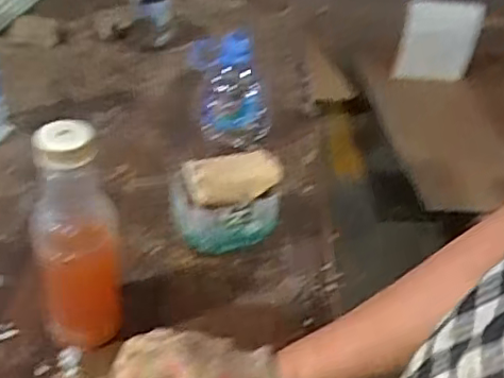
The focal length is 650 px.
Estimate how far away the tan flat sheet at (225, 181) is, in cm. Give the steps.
Edge pixels: (185, 186), (283, 171)
Real size ≈ 10.0 cm
Size in pixels = √((283 − 185)² + (186 − 171)²) = 99 px
Depth = focal length × real size / size in pixels = 650 × 10.0 / 99 = 65.7 cm
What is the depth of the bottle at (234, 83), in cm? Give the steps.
Edge pixels: (220, 36), (240, 150)
Real size ≈ 14.5 cm
Size in pixels = √((240 − 220)² + (150 − 36)²) = 116 px
Depth = focal length × real size / size in pixels = 650 × 14.5 / 116 = 81.2 cm
